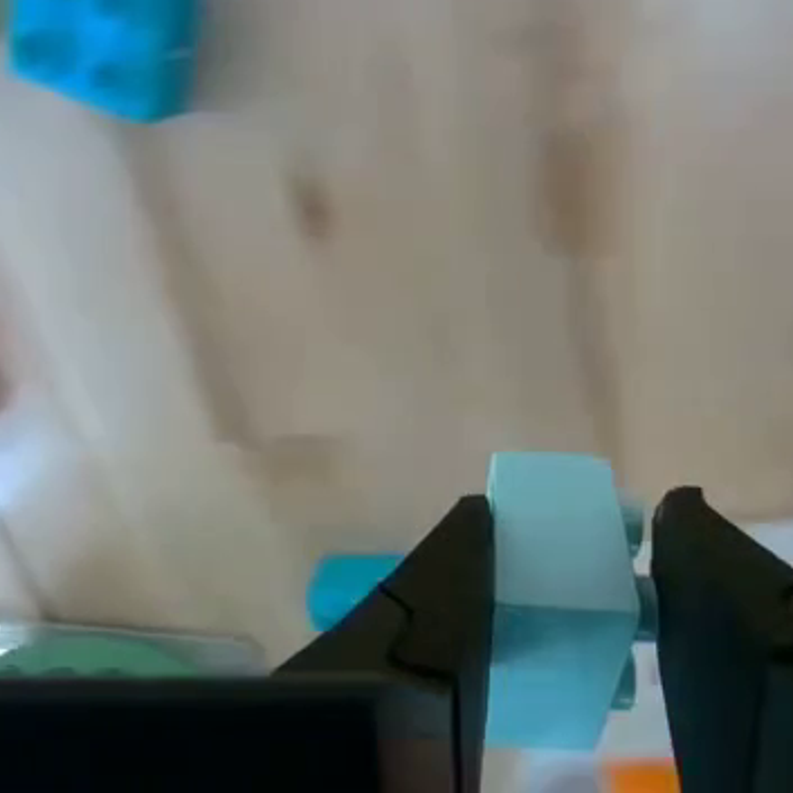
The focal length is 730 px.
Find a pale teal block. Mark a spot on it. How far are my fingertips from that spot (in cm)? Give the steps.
Where the fingertips would meet: pixel (559, 522), depth ~ 11.0 cm
Pale teal block: pixel (555, 573), depth ~ 9.7 cm
Ahead = object depth - fingertip depth = 9.7 - 11.0 = -1.3 cm
Right of the fingertips ~ -0.2 cm
Down from the fingertips ~ 0.5 cm
Total distance = sqrt(ahead**2 + right**2 + down**2) = sqrt((-1.3)**2 + (-0.2)**2 + 0.5**2) = 1.4 cm
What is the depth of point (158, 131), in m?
0.186
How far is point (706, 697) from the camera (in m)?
0.073
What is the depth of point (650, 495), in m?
0.225
